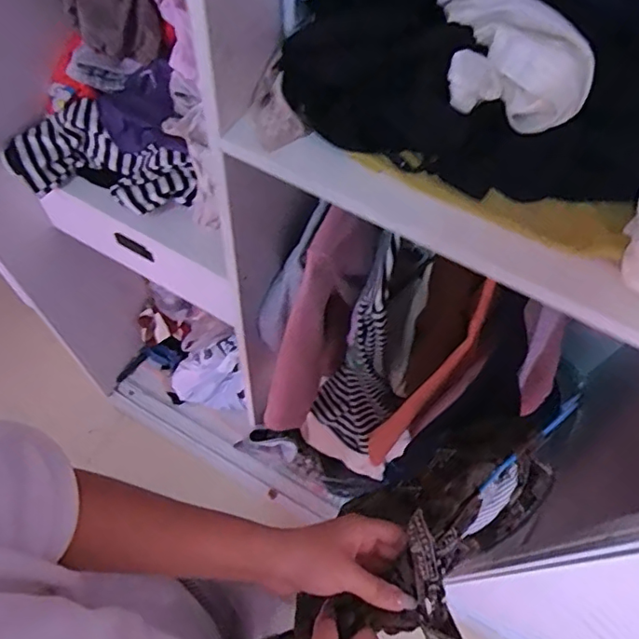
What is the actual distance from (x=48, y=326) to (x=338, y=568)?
1.439 metres

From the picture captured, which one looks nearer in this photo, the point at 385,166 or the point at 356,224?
the point at 385,166

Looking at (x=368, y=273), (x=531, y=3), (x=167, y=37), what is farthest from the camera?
(x=368, y=273)

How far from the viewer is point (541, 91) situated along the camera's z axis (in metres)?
0.437

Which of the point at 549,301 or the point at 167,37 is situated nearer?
the point at 549,301

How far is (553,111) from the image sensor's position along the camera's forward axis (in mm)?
431

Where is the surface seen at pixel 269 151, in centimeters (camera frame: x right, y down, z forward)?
(-4.8, -16.1, 51.3)

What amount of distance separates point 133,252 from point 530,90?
0.644 meters

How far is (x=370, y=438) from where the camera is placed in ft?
3.509

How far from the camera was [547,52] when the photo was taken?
42.6 centimetres

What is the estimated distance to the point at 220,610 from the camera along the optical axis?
2.320 feet

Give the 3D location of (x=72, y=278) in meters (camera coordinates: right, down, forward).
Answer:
(-0.700, -0.115, 1.520)

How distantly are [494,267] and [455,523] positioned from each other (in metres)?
0.228

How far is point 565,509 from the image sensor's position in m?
1.120

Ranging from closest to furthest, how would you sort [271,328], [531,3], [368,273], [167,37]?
[531,3]
[167,37]
[368,273]
[271,328]

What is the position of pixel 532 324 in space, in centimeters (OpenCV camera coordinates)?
(39.7, 0.9, 101.8)

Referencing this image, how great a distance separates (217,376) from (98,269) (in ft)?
1.526

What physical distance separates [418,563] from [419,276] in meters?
0.421

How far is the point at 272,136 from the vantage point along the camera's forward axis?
1.658 ft

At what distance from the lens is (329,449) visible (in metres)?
1.311

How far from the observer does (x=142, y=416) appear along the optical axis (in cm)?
151.5

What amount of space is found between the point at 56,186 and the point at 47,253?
715 mm

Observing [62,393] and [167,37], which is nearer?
[167,37]
